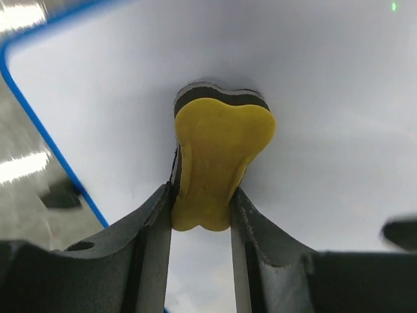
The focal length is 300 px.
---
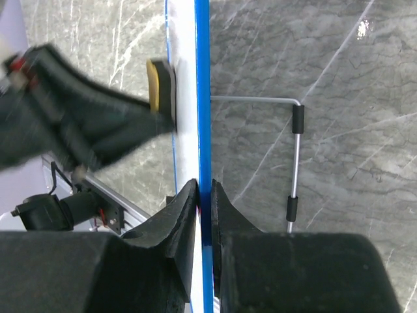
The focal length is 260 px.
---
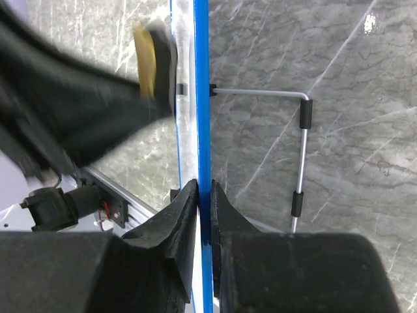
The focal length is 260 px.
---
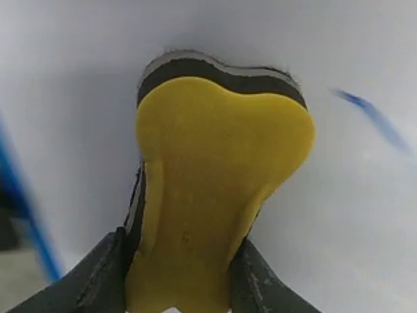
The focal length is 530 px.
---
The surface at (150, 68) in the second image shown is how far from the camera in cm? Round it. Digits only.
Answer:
22
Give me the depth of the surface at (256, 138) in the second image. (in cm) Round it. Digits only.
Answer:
28
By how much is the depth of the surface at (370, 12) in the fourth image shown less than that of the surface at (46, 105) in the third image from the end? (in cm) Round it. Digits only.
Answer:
7
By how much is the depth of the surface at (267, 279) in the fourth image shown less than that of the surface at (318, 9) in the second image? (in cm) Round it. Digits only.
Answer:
10
